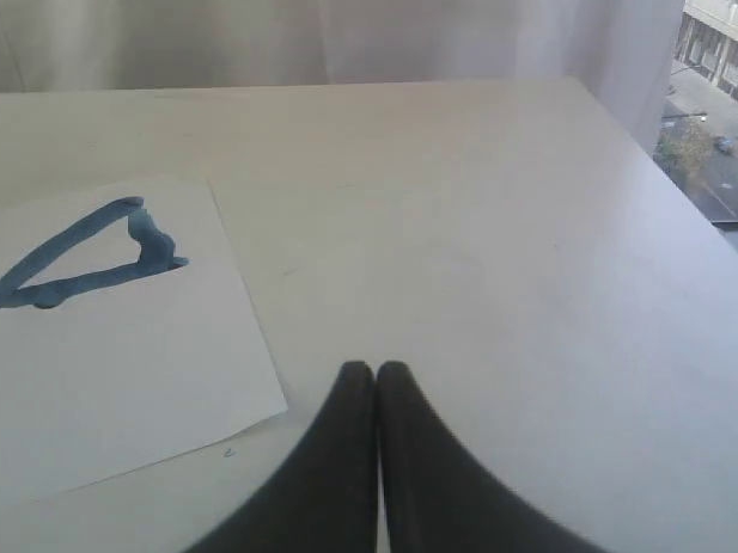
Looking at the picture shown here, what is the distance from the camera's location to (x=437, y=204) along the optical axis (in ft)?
1.531

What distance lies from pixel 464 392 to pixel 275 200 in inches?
9.54

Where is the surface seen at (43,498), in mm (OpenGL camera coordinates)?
(-145, -99, -269)

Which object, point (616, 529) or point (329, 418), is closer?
point (329, 418)

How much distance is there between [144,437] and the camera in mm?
294

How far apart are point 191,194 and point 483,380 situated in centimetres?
29.6

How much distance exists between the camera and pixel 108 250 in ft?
1.396

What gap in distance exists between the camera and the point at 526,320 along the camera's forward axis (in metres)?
0.357

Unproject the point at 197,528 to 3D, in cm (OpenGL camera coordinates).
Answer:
(-7.3, -10.7, -25.6)

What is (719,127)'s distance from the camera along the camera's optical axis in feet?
8.146

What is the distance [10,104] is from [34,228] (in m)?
0.302

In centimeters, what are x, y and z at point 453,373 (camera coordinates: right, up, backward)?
(4.6, -5.3, -32.4)

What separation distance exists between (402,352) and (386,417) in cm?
24.3

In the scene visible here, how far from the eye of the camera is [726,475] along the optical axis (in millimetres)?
272

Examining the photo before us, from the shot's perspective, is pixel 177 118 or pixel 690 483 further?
pixel 177 118

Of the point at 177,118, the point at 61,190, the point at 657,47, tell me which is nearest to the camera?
the point at 61,190

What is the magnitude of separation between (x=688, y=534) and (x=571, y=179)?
12.27 inches

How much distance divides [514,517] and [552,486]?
222 mm

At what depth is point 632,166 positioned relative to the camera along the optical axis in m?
0.512

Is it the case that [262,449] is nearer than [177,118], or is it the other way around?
[262,449]

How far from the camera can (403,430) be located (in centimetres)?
9.0

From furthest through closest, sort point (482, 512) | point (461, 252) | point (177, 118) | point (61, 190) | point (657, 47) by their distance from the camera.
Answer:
point (657, 47)
point (177, 118)
point (61, 190)
point (461, 252)
point (482, 512)

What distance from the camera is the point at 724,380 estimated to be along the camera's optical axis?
1.042 feet
